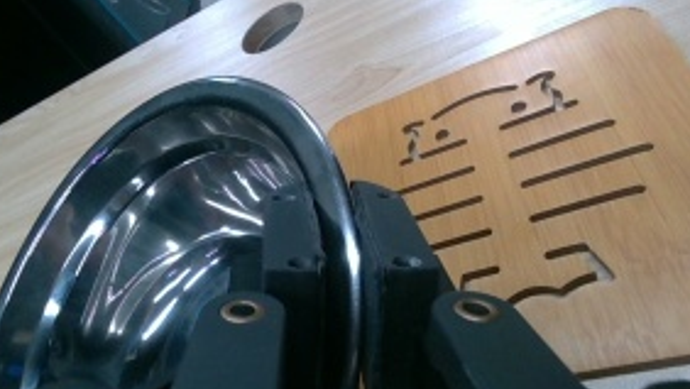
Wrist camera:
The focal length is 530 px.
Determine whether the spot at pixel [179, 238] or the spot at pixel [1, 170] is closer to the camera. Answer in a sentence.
Checking the spot at pixel [179, 238] against the spot at pixel [1, 170], the one with less depth is the spot at pixel [179, 238].
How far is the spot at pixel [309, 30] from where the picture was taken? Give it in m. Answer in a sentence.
The photo places the spot at pixel [309, 30] at a depth of 0.334m.
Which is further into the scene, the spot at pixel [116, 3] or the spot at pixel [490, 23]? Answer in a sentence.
As for the spot at pixel [116, 3] and the spot at pixel [490, 23], the farther away is the spot at pixel [116, 3].
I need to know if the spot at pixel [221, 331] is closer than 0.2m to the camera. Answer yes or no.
Yes
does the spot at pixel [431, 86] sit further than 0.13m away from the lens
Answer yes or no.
Yes
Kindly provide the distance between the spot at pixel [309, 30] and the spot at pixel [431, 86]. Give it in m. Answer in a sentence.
A straight line from the spot at pixel [309, 30] to the spot at pixel [431, 86] would be 0.119m long.
